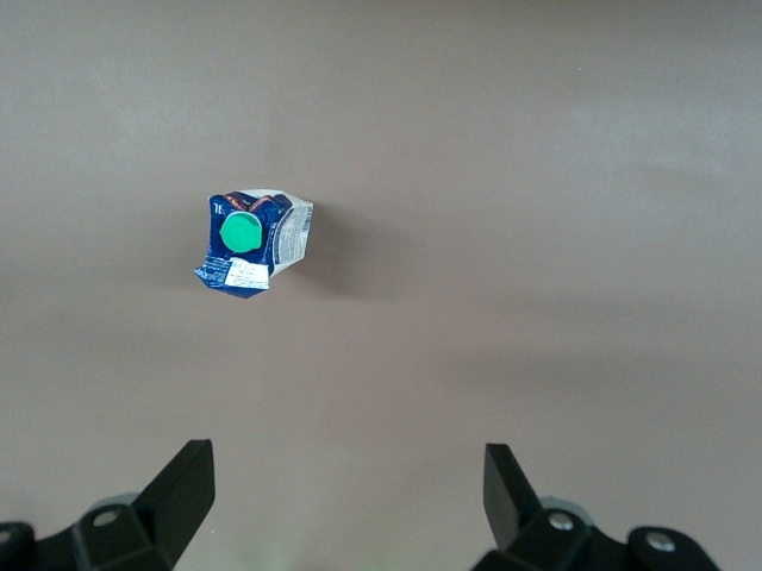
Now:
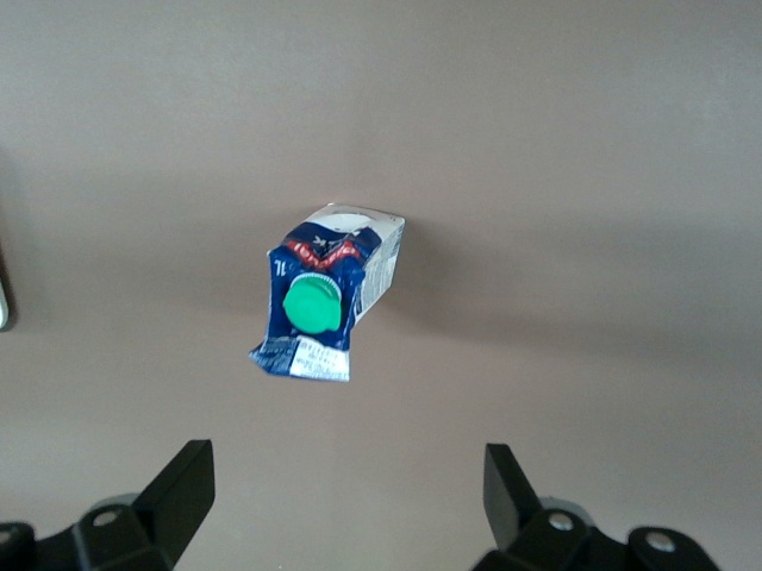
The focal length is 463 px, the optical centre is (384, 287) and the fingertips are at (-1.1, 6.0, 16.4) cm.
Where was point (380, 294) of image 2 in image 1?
[294, 259]
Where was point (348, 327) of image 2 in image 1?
[267, 251]
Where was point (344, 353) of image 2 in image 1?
[264, 267]
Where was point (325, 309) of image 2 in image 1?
[250, 234]
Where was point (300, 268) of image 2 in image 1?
[232, 208]
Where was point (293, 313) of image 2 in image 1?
[227, 238]
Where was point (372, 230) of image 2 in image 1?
[285, 196]
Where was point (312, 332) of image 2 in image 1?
[241, 252]
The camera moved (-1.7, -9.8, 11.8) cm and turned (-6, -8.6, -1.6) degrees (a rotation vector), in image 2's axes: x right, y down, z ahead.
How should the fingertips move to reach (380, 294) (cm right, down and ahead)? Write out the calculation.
Match in image 1: (294, 259)
Lens distortion: small
With the camera's turn undone = (294, 259) rotated by (6, 8.6, 1.6) degrees = (365, 209)
Shift in y = 209 - 294 = -85 px
Pixels from centre = 209 - 287 = -78 px
Depth = (focal length * move down - pixels from centre * move ahead) / shift = (463 * (-9.8) - (-78) * 11.8) / (-85) = (-4537.4 - (-920.4)) / (-85) = -3617 / (-85) = 42.6 cm
Right of the camera = (x - centre x) * depth / focal length = (380 - 384) * 42.6 / 463 = -0.4 cm
Down from the camera = (y - centre y) * depth / focal length = (294 - 287) * 42.6 / 463 = 0.6 cm
From the fingertips = (right, down, depth) - fingertips = (-0.4, 0.6, 42.6) - (-1.1, 6.0, 16.4) = (0.7, -5.4, 26.2) cm
Between the fingers? no
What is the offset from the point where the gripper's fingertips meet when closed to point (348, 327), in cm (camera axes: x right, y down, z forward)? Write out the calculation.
Match in image 1: (267, 251)
Lens distortion: small
With the camera's turn undone = (267, 251) rotated by (6, 8.6, 1.6) degrees = (339, 201)
Shift in y = 201 - 327 = -126 px
Pixels from centre = 201 - 287 = -86 px
Depth = (focal length * move down - pixels from centre * move ahead) / shift = (463 * (-9.8) - (-86) * 11.8) / (-126) = (-4537.4 - (-1014.8)) / (-126) = -3522.6 / (-126) = 28.0 cm
Right of the camera = (x - centre x) * depth / focal length = (348 - 384) * 28.0 / 463 = -2.2 cm
Down from the camera = (y - centre y) * depth / focal length = (327 - 287) * 28.0 / 463 = 2.4 cm
From the fingertips = (right, down, depth) - fingertips = (-2.2, 2.4, 28.0) - (-1.1, 6.0, 16.4) = (-1.1, -3.6, 11.6) cm
Between the fingers? no
